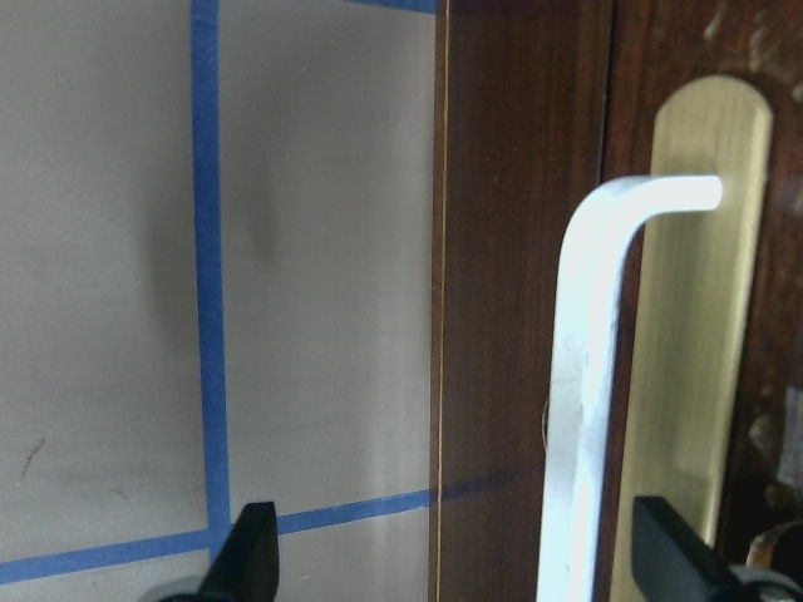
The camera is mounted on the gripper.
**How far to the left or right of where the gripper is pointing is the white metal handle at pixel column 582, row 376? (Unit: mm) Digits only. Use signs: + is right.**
26

